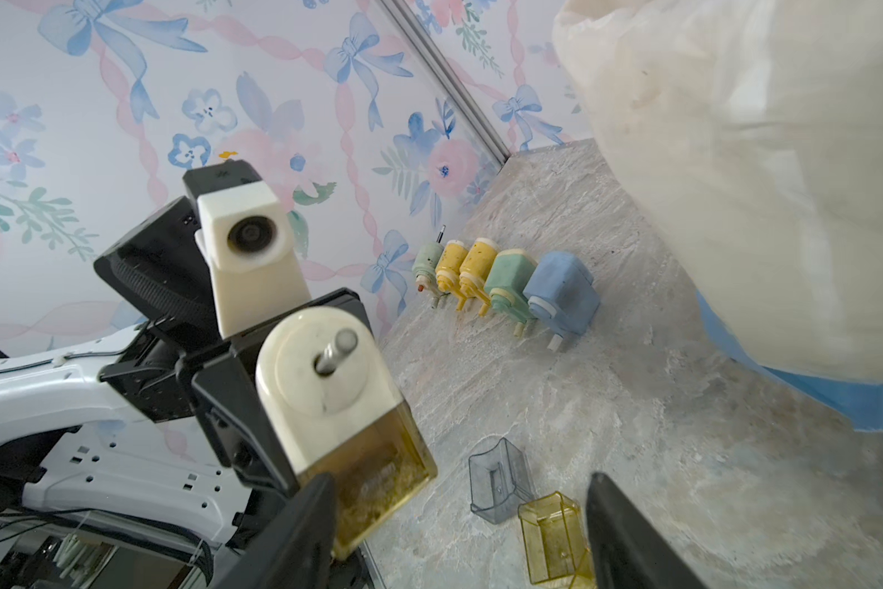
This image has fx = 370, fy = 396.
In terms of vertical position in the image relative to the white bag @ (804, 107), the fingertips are further down.
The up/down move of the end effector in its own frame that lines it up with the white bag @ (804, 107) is 8.1 cm up.
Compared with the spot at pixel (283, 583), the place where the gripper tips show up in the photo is higher.
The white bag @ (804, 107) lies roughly 13.8 cm from the fingertips.
